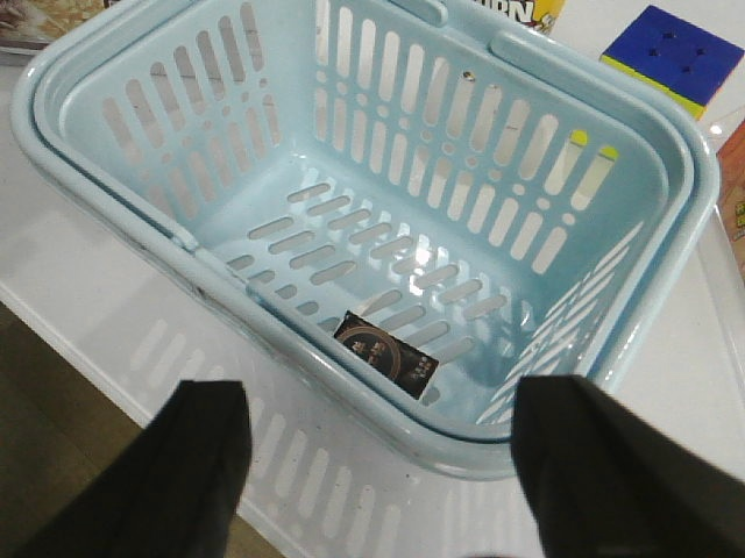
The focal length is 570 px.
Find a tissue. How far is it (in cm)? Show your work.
Location: (385, 351)
Opposite edges: (339, 327), (429, 381)
Apparent size = sqrt((429 - 339)**2 + (381 - 327)**2) = 105 px
True size ~ 7.0 cm
Distance = focal length * true size / apparent size = 570 * 7.0 / 105 = 38.0 cm
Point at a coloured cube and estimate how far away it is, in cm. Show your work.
Location: (673, 52)
Opposite edges: (627, 27), (722, 85)
Apparent size = sqrt((722 - 627)**2 + (85 - 27)**2) = 111 px
True size ~ 8.7 cm
Distance = focal length * true size / apparent size = 570 * 8.7 / 111 = 44.7 cm
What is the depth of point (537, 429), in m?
0.099
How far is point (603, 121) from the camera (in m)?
0.314
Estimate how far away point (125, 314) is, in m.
0.428
